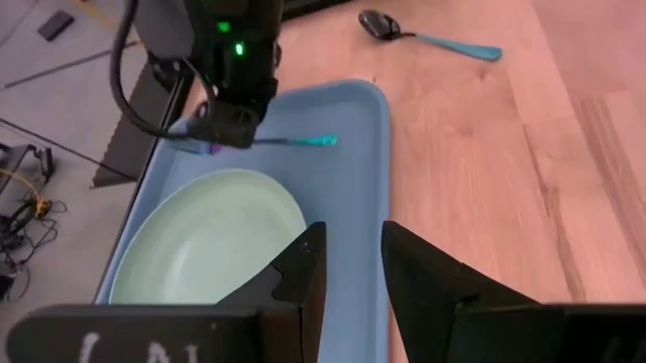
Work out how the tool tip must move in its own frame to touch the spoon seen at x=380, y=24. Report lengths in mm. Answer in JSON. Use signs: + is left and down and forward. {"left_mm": -63, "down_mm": -111, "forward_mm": 404}
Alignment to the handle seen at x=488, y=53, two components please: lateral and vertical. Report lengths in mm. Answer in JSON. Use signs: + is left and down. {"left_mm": -180, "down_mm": -70}
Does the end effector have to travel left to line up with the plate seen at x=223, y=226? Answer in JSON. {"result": true}
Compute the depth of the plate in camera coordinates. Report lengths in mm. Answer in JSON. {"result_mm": 408}
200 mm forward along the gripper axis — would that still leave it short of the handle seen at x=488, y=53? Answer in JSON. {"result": true}
